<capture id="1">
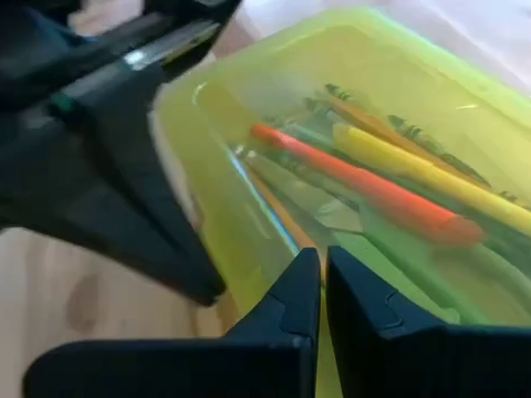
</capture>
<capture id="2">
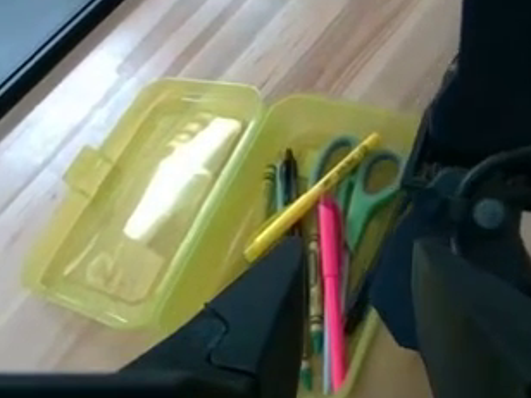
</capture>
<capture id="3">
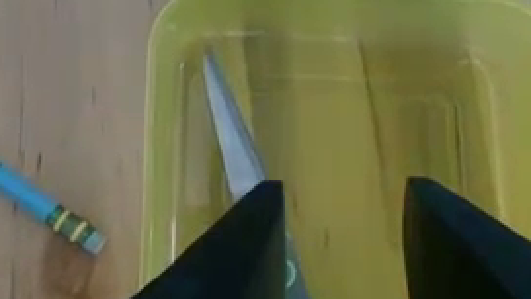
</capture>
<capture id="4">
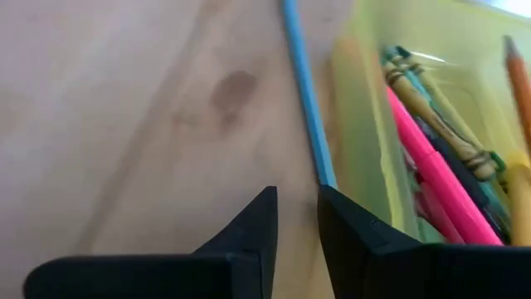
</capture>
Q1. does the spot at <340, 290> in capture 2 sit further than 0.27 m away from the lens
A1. yes

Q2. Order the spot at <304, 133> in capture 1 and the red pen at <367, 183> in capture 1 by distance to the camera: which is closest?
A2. the red pen at <367, 183> in capture 1

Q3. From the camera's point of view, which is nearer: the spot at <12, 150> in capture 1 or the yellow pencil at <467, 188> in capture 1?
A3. the spot at <12, 150> in capture 1

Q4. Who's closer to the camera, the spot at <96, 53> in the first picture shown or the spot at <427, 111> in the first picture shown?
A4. the spot at <96, 53> in the first picture shown

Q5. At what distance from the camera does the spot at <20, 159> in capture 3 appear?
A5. around 0.218 m

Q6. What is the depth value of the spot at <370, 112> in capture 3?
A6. around 0.238 m

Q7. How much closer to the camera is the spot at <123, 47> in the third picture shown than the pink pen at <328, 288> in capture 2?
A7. 0.149 m

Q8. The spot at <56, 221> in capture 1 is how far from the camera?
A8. around 0.108 m

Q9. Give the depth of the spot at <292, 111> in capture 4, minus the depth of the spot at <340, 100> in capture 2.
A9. -0.335 m

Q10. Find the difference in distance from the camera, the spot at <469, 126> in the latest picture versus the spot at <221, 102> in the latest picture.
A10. around 0.034 m

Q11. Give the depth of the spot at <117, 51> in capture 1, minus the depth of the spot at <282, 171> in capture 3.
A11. -0.108 m

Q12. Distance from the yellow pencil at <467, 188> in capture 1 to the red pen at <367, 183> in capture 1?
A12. around 0.049 m

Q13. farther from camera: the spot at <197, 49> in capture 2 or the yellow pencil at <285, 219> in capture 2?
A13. the spot at <197, 49> in capture 2

